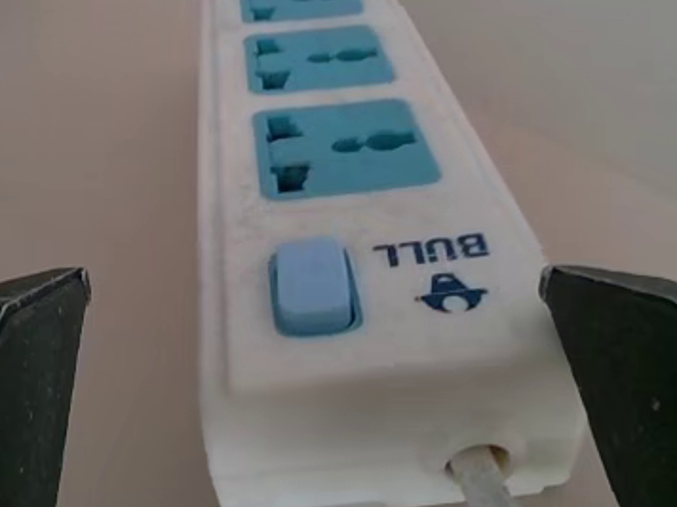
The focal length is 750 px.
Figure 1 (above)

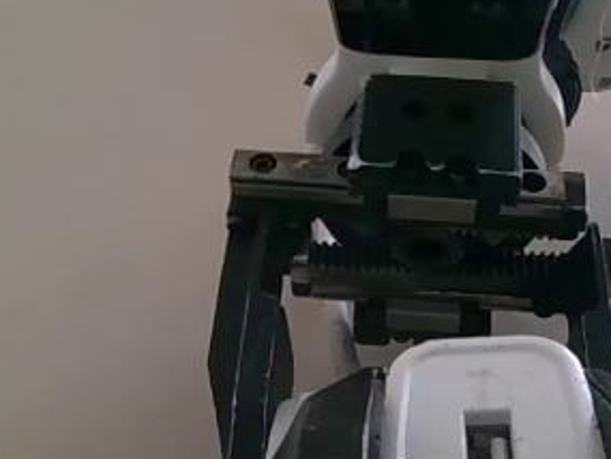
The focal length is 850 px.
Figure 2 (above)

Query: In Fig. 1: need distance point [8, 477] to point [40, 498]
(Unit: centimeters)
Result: Measured in 3D, the distance from point [8, 477] to point [40, 498] is 1.0 centimeters.
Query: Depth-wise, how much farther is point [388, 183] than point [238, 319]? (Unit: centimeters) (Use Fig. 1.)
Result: With point [238, 319] set to zero depth, point [388, 183] sits at 2.7 centimeters.
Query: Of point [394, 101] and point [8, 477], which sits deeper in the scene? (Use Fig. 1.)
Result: Given point [394, 101] and point [8, 477], the farther one from the lens is point [394, 101].
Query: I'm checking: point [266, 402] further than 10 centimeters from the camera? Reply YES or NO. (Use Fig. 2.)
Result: YES.
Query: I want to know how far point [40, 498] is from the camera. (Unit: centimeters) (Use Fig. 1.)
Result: From the lens, point [40, 498] is about 7.8 centimeters away.
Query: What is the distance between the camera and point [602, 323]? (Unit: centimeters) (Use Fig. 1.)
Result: From where the picture was taken, point [602, 323] is about 9.1 centimeters away.
